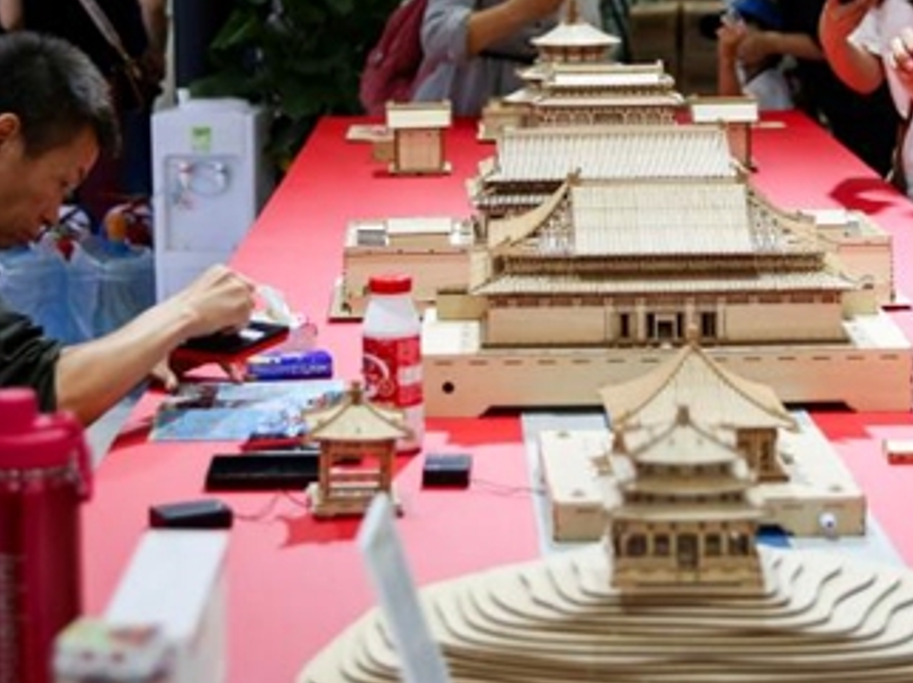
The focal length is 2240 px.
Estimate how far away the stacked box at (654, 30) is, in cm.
867.2
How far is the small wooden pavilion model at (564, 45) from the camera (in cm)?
482.4
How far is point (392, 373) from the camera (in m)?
2.795
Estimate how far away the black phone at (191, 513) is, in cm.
232.0
